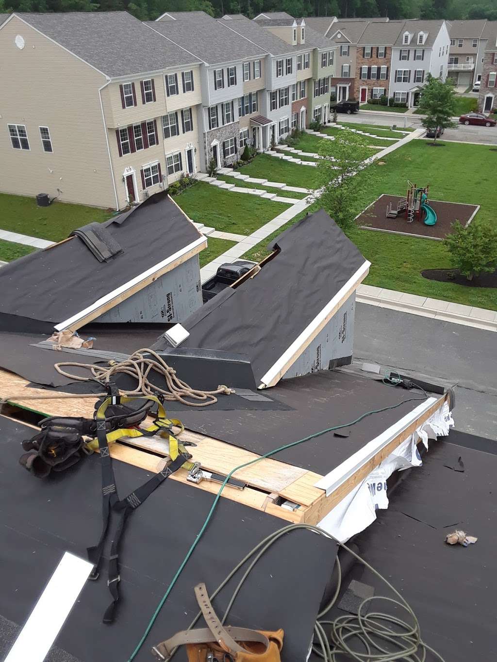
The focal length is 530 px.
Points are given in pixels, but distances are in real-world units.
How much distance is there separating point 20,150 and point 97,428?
38.0 metres

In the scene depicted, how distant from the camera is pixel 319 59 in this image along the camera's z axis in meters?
56.0

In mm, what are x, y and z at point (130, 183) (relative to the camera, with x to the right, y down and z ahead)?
(-8133, -10196, 36500)

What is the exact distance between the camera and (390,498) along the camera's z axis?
7336 mm

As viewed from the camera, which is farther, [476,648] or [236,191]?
[236,191]

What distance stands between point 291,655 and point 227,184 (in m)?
40.1

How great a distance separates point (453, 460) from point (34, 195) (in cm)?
3791

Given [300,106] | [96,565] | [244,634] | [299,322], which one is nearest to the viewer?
[244,634]

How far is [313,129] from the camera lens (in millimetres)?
57750

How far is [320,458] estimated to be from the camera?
618 cm

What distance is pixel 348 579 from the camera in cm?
570

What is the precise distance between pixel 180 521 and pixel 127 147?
112ft

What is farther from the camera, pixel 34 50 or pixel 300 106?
pixel 300 106

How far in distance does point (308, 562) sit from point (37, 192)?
3945 cm

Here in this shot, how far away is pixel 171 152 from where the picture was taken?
39594 mm

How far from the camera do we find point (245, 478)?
544cm

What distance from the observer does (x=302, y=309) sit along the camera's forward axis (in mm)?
11688

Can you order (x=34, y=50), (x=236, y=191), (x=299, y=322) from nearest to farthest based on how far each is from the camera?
1. (x=299, y=322)
2. (x=34, y=50)
3. (x=236, y=191)

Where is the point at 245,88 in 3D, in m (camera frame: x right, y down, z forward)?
(-0.28, -21.26, 46.38)

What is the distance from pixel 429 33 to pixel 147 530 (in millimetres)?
82783

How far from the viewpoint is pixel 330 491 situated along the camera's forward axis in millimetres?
5449

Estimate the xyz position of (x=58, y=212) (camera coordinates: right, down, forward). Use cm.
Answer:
(-1303, -814, 3631)
